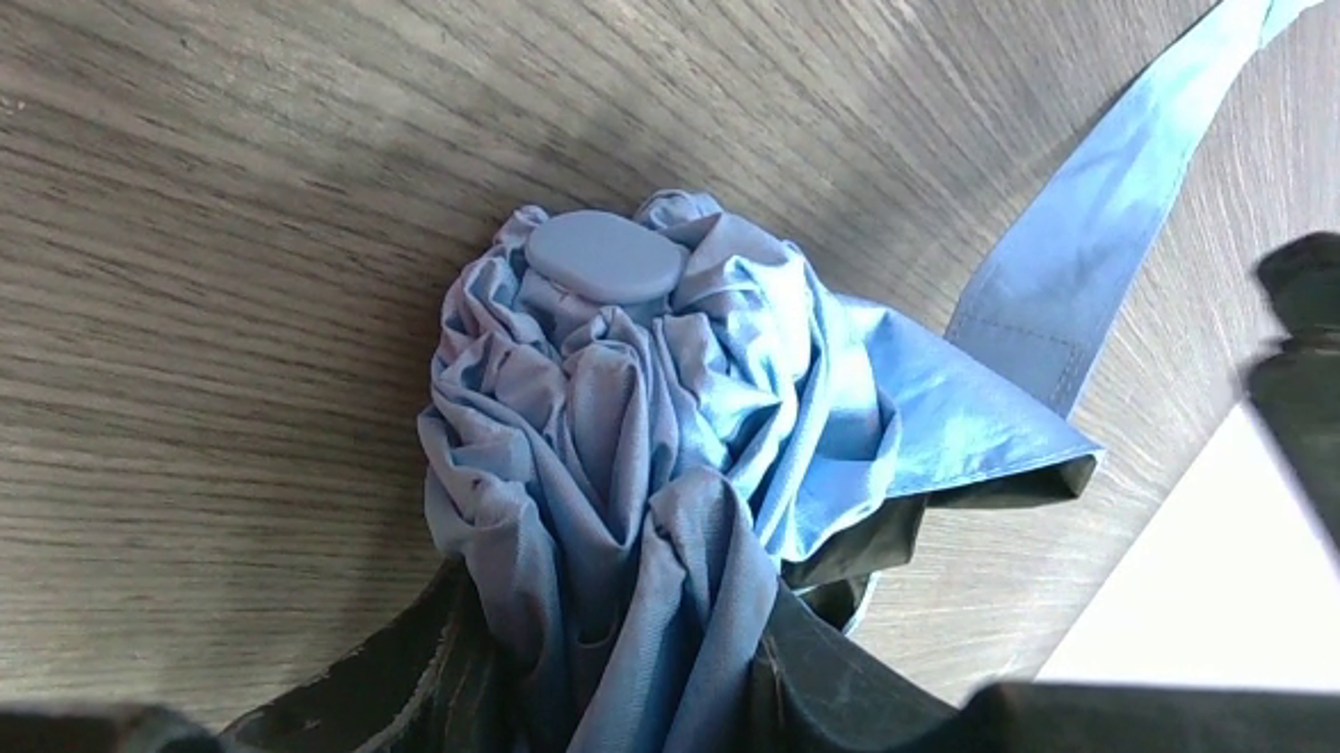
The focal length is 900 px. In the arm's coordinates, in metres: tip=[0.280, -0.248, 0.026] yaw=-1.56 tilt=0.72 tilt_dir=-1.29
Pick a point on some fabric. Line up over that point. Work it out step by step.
Fabric: at (638, 457)
Going straight down, the gripper lands at: (545, 500)
Gap right in the picture ≈ -0.016 m, after correcting for the viewing angle (in raw pixels, the point is right of the landing spot)
Gap up in the picture ≈ 0.046 m
Picture right, in the arm's axes = (cos(yaw), sin(yaw)) = (cos(-1.56), sin(-1.56)) = (0.011, -1.000)
Picture up, in the arm's axes = (-sin(yaw), cos(yaw)) = (1.000, 0.011)
Move = gap right * picture right + gap up * picture up = -0.016 * (0.011, -1.000) + 0.046 * (1.000, 0.011) = (0.046, 0.017) m
Target = tip + move = (0.280, -0.248) + (0.046, 0.017) = (0.326, -0.231) m
Length of the move = sqrt(0.046^2 + 0.017^2) = 0.049 m
Lined up before moving (within 0.02 m)? 0.049 >= 0.02, so no
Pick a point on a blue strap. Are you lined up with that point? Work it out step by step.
Blue strap: at (1037, 306)
Going straight down, the gripper lands at: (545, 500)
Gap right in the picture ≈ 0.138 m
Gap up in the picture ≈ -0.004 m
Picture right, in the arm's axes = (cos(yaw), sin(yaw)) = (cos(-1.56), sin(-1.56)) = (0.011, -1.000)
Picture up, in the arm's axes = (-sin(yaw), cos(yaw)) = (1.000, 0.011)
Move = gap right * picture right + gap up * picture up = 0.138 * (0.011, -1.000) + (-0.004) * (1.000, 0.011) = (-0.002, -0.138) m
Target = tip + move = (0.280, -0.248) + (-0.002, -0.138) = (0.278, -0.386) m
Length of the move = sqrt((-0.002)^2 + (-0.138)^2) = 0.138 m
Lined up (within 0.02 m)? 0.138 >= 0.02, so no
